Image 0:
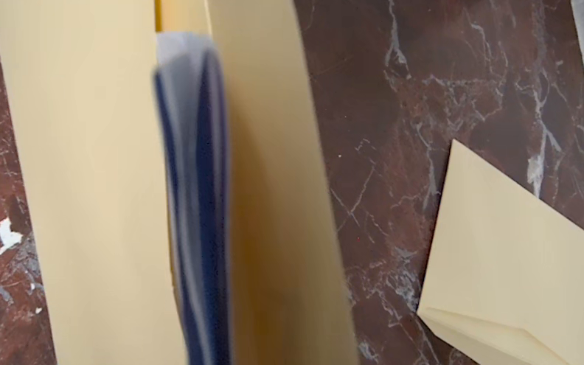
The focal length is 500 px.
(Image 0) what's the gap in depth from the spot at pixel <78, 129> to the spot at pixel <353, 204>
Roughly 15.1 centimeters farther from the camera.

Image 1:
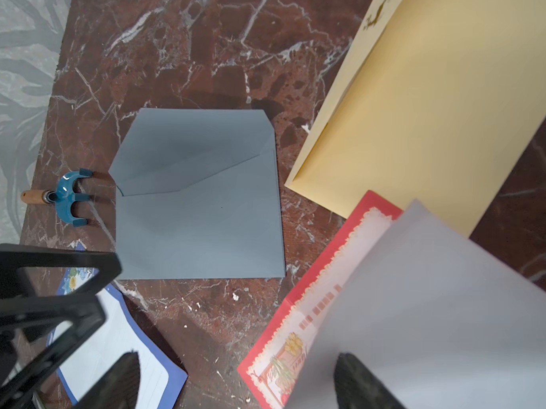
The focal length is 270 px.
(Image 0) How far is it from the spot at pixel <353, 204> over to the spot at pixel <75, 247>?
Roughly 17.3 centimeters.

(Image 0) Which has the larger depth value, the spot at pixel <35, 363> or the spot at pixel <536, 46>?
That's the spot at pixel <536, 46>.

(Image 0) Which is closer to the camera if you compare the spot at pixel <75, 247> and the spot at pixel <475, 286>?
The nearer one is the spot at pixel <75, 247>.

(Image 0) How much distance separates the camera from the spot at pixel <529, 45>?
It's 40.9 centimeters away.

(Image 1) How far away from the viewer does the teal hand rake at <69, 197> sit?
The camera is 35.2 centimeters from the teal hand rake at <69, 197>.

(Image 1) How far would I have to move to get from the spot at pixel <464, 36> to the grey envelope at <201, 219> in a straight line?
My estimate is 21.6 centimeters.

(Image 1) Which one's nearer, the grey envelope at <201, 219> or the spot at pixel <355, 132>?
I'd say the spot at pixel <355, 132>.

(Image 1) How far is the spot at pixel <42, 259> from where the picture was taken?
Roughly 15.3 centimeters.

